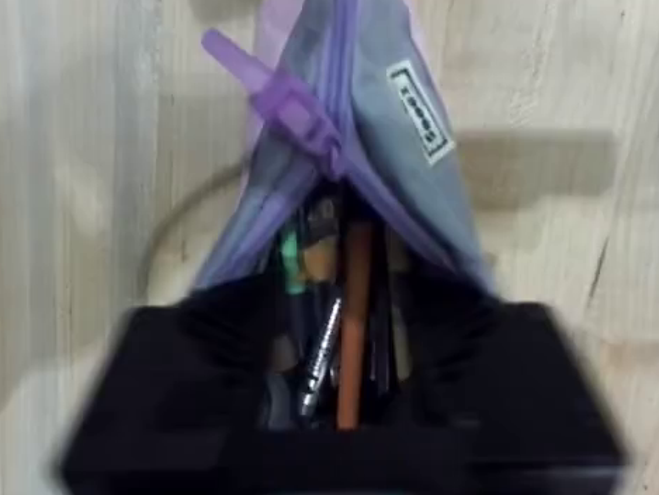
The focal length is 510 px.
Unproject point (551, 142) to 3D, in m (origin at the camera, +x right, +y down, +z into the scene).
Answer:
(0.105, -0.050, 0.241)

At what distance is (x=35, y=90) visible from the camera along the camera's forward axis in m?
0.26

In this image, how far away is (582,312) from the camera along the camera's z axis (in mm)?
258

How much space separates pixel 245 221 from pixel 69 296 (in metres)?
0.15

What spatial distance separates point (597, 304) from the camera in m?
0.26

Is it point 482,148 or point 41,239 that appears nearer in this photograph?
point 482,148

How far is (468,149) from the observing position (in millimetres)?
246

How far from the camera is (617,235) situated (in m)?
0.25

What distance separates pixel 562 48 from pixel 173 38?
18.3 cm

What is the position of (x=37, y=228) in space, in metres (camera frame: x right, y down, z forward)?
(-0.159, -0.010, 0.281)

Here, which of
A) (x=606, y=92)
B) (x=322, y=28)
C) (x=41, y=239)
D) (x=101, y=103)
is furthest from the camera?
(x=41, y=239)

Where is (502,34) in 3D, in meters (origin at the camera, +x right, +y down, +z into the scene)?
(0.079, -0.097, 0.232)

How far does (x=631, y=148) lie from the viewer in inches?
9.34

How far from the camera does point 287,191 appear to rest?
197mm

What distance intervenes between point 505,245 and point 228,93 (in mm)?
156

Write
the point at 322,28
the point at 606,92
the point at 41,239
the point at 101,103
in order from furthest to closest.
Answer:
the point at 41,239 → the point at 101,103 → the point at 606,92 → the point at 322,28

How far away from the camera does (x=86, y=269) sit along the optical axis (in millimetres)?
283

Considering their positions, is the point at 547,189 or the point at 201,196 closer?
the point at 547,189

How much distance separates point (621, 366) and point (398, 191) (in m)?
0.16

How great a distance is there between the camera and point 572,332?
0.857ft

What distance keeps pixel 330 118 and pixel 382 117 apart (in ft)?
0.07

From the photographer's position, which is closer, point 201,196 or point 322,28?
point 322,28

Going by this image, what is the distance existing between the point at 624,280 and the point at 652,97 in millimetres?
87
